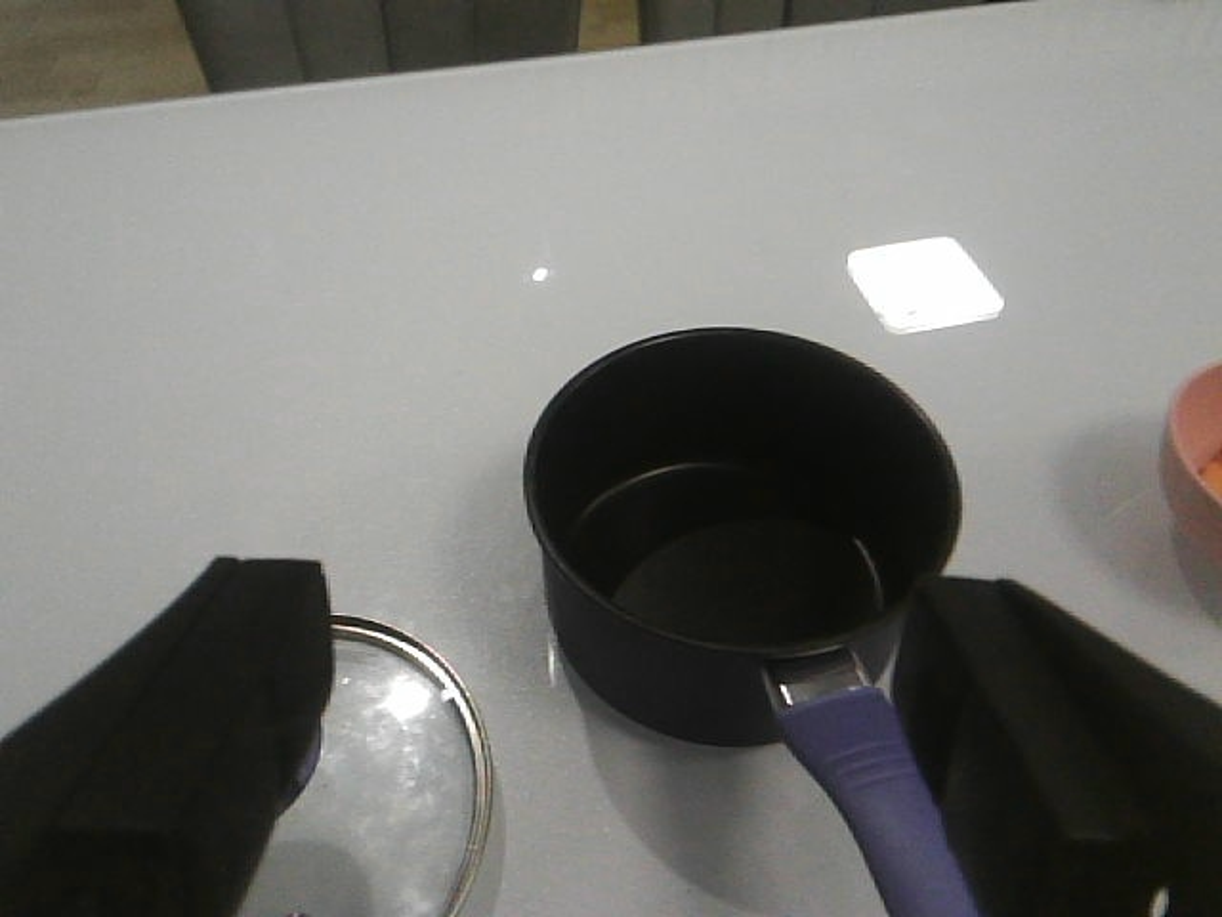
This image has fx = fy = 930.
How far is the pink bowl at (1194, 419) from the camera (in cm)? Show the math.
Physical size ≈ 7.7 cm
Opposite edges: (1191, 377), (1191, 539)
Size in pixels = 539 - 377 = 162 px
Distance from the camera = focal length × physical size / size in pixels = 930 × 7.7 / 162 = 44.2 cm
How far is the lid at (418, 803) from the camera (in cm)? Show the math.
Physical size ≈ 7.4 cm
Opposite edges: (315, 771), (488, 825)
Size in pixels = √((488 - 315)² + (825 - 771)²) = 181 px
Distance from the camera = focal length × physical size / size in pixels = 930 × 7.4 / 181 = 38.0 cm
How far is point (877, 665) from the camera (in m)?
0.338
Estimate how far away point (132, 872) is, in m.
0.067
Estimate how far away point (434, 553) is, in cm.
44.6
